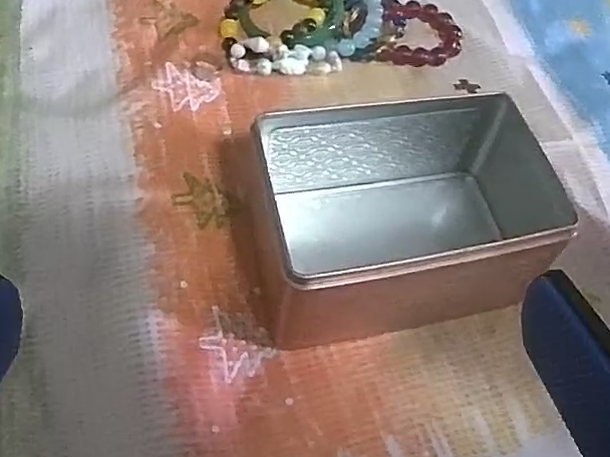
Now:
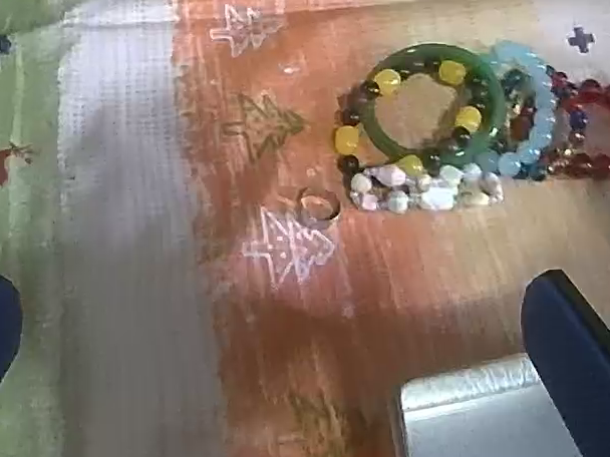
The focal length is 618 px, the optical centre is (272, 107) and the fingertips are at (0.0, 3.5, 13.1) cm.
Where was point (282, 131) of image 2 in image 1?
[182, 25]
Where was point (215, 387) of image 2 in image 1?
[129, 164]
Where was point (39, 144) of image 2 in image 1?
[4, 31]
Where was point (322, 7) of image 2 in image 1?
out of view
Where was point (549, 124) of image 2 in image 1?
[377, 23]
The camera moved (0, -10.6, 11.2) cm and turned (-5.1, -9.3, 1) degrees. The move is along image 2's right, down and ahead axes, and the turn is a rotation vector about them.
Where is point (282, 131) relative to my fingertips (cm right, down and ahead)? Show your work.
Same point in image 1: (182, 25)
Lens distortion: small
Without the rotation = (182, 25) rotated by (5.1, 9.3, -1) degrees = (280, -30)
Parallax in y = -30 - 131 = -161 px
Pixels from centre = -30 - 107 = -137 px
Depth = (focal length * move down - pixels from centre * move ahead) / parallax = (618 * (-10.6) - (-137) * 11.2) / (-161) = (-6550.8 - (-1534.4)) / (-161) = -5016.4 / (-161) = 31.2 cm
Right of the camera = (x - centre x) * depth / focal length = (282 - 272) * 31.2 / 618 = 0.5 cm
Down from the camera = (y - centre y) * depth / focal length = (131 - 107) * 31.2 / 618 = 1.2 cm
Offset = (right, down, depth) - fingertips = (0.5, 1.2, 31.2) - (0.0, 3.5, 13.1) = (0.5, -2.3, 18.1) cm
Would the fingertips close on that exact spot? no
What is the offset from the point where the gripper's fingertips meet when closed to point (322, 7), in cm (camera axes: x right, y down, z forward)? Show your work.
Same point in image 1: out of view, so can't triangulate
Depth ~ 35.2 cm
Right of the camera = (x - centre x) * depth / focal length = (322 - 272) * 35.2 / 618 = 2.8 cm
Down from the camera = (y - centre y) * depth / focal length = (7 - 107) * 35.2 / 618 = -5.7 cm
Offset = (right, down, depth) - fingertips = (2.8, -5.7, 35.2) - (0.0, 3.5, 13.1) = (2.8, -9.2, 22.1) cm
Would the fingertips close on that exact spot? no
